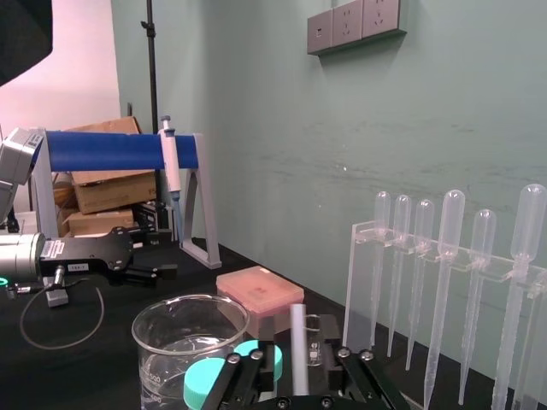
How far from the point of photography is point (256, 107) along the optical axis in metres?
1.146

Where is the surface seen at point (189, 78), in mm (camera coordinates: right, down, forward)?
(-401, -607, 1535)

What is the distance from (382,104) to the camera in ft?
2.493

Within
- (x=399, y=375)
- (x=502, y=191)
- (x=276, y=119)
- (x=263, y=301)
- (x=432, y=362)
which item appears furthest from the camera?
(x=276, y=119)

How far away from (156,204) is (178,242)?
20.84 inches

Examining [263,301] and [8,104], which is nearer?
[263,301]

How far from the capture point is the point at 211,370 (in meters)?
0.211

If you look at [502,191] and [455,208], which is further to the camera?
[502,191]

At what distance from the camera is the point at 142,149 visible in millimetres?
628

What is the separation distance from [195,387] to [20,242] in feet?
0.983

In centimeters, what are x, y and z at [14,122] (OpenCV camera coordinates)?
(-170.8, -57.3, 216.7)

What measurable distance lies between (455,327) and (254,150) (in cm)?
81.2

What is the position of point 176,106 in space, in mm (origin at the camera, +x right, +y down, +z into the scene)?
(-505, -525, 1687)

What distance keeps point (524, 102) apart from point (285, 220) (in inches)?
27.35

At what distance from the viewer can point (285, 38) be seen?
99.1 cm

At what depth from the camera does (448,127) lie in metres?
0.651

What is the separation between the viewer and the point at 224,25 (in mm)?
1250

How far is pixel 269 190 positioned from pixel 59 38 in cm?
210.6

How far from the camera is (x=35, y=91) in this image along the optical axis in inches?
86.92

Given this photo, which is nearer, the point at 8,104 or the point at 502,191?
the point at 502,191

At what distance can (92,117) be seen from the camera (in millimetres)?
2427

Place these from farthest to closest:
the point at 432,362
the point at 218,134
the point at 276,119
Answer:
the point at 218,134 → the point at 276,119 → the point at 432,362

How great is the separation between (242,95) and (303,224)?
20.93 inches
